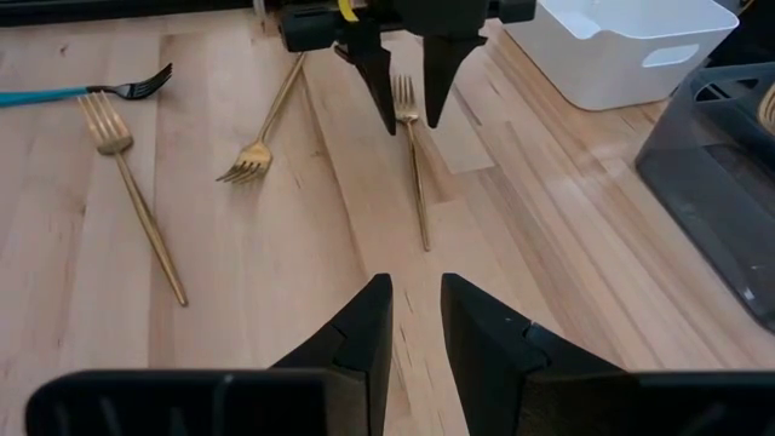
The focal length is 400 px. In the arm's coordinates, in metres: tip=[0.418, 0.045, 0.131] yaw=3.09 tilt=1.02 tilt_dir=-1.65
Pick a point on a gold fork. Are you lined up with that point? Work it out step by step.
Gold fork: pixel (407, 113)
Going straight down, the gripper lands at: (392, 407)
Gap right in the image ≈ 0.015 m
Gap up in the image ≈ 0.253 m
Image right, in the arm's axes = (cos(yaw), sin(yaw)) = (cos(3.09), sin(3.09)) = (-0.999, 0.052)
Image up, in the arm's axes = (-sin(yaw), cos(yaw)) = (-0.052, -0.999)
Move = gap right × image right + gap up × image up = 0.015 × (-0.999, 0.052) + 0.253 × (-0.052, -0.999) = (-0.028, -0.252) m
New position = tip + move = (0.418, 0.045) + (-0.028, -0.252) = (0.390, -0.207) m
Length of the move = √((-0.028)² + (-0.252)²) = 0.254 m
Lined up (within 0.02 m)? 0.254 ≥ 0.02, so no
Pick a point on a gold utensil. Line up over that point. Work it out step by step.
Gold utensil: pixel (105, 125)
Going straight down, the gripper lands at: (392, 407)
Gap right in the image ≈ -0.238 m
Gap up in the image ≈ 0.208 m
Image right, in the arm's axes = (cos(yaw), sin(yaw)) = (cos(3.09), sin(3.09)) = (-0.999, 0.052)
Image up, in the arm's axes = (-sin(yaw), cos(yaw)) = (-0.052, -0.999)
Move = gap right × image right + gap up × image up = -0.238 × (-0.999, 0.052) + 0.208 × (-0.052, -0.999) = (0.227, -0.220) m
New position = tip + move = (0.418, 0.045) + (0.227, -0.220) = (0.645, -0.175) m
Length of the move = √(0.227² + (-0.220)²) = 0.316 m
Lined up before moving (within 0.02 m)? 0.316 ≥ 0.02, so no
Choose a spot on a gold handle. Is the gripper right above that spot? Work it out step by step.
Gold handle: pixel (149, 224)
Going straight down, the gripper lands at: (392, 407)
Gap right in the image ≈ -0.171 m
Gap up in the image ≈ 0.113 m
Image right, in the arm's axes = (cos(yaw), sin(yaw)) = (cos(3.09), sin(3.09)) = (-0.999, 0.052)
Image up, in the arm's axes = (-sin(yaw), cos(yaw)) = (-0.052, -0.999)
Move = gap right × image right + gap up × image up = -0.171 × (-0.999, 0.052) + 0.113 × (-0.052, -0.999) = (0.165, -0.122) m
New position = tip + move = (0.418, 0.045) + (0.165, -0.122) = (0.583, -0.077) m
Length of the move = √(0.165² + (-0.122)²) = 0.205 m
Lined up (within 0.02 m)? 0.205 ≥ 0.02, so no
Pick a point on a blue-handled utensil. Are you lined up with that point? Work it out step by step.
Blue-handled utensil: pixel (133, 91)
Going straight down, the gripper lands at: (392, 407)
Gap right in the image ≈ -0.236 m
Gap up in the image ≈ 0.257 m
Image right, in the arm's axes = (cos(yaw), sin(yaw)) = (cos(3.09), sin(3.09)) = (-0.999, 0.052)
Image up, in the arm's axes = (-sin(yaw), cos(yaw)) = (-0.052, -0.999)
Move = gap right × image right + gap up × image up = -0.236 × (-0.999, 0.052) + 0.257 × (-0.052, -0.999) = (0.222, -0.269) m
New position = tip + move = (0.418, 0.045) + (0.222, -0.269) = (0.640, -0.224) m
Length of the move = √(0.222² + (-0.269)²) = 0.349 m
Lined up (within 0.02 m)? 0.349 ≥ 0.02, so no
